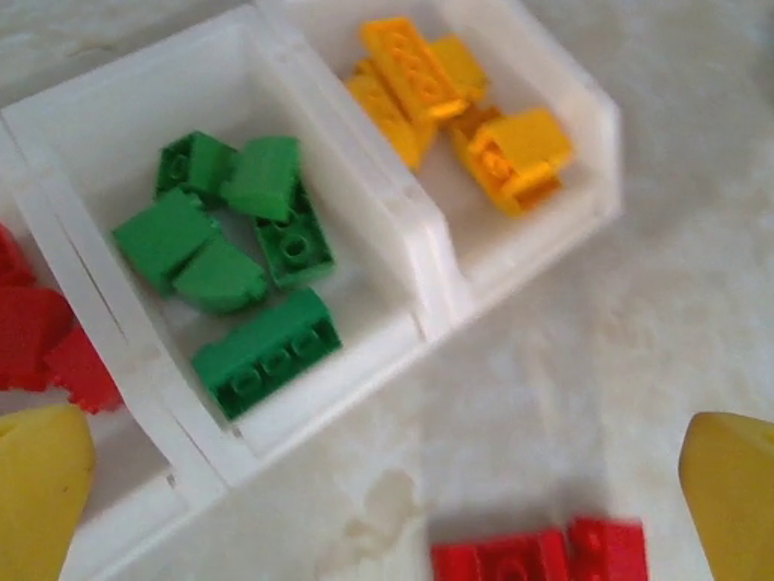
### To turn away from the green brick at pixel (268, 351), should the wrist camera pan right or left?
right

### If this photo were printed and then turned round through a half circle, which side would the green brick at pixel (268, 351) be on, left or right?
right

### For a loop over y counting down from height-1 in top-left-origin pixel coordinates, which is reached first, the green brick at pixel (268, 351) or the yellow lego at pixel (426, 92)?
the green brick

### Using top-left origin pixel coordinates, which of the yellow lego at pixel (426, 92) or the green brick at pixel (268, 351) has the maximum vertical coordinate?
the green brick

